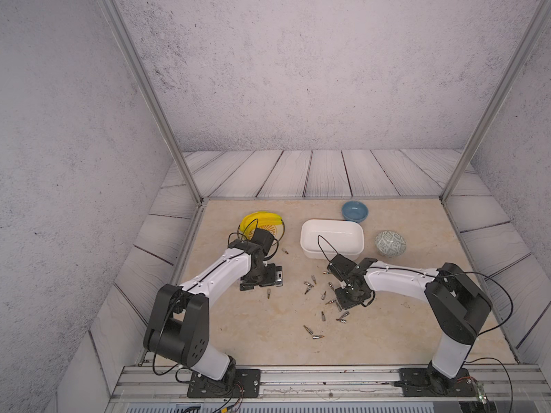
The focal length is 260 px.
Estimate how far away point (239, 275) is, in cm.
59.7
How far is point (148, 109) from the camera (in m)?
0.906
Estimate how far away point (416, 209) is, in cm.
120.3
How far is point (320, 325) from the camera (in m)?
0.854
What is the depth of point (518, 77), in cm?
83.2
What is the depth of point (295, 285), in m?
0.952
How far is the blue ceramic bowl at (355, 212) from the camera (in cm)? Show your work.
Edge pixels: (342, 212), (368, 212)
Actual size ≈ 11.6 cm
Size in the image = 368 − 342 = 26 px
Depth = focal length × actual size / size in the image = 260 × 11.6 / 26 = 116.0 cm
